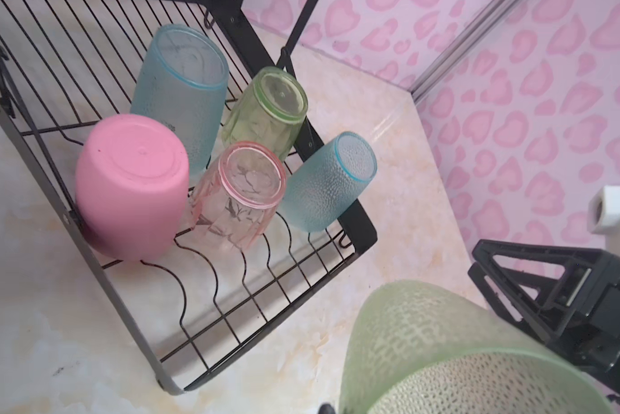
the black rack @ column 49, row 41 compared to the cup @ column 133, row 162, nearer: the cup
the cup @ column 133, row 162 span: 11.5 cm
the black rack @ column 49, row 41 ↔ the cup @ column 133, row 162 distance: 23.5 cm
